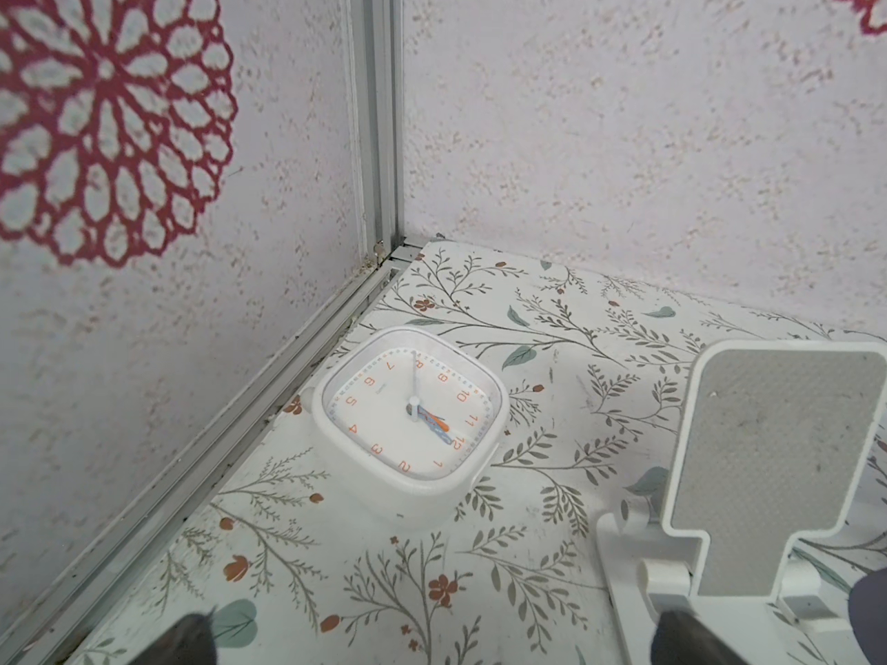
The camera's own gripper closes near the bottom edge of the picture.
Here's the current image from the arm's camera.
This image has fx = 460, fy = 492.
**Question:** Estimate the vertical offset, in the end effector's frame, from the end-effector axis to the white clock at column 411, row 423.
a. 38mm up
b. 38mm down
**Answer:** b.

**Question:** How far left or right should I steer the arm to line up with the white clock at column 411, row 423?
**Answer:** 19mm left

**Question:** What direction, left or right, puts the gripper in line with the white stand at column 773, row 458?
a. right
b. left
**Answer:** a.

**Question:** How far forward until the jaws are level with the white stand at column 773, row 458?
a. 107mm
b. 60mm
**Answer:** b.

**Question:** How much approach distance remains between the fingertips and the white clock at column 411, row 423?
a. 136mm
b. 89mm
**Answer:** a.

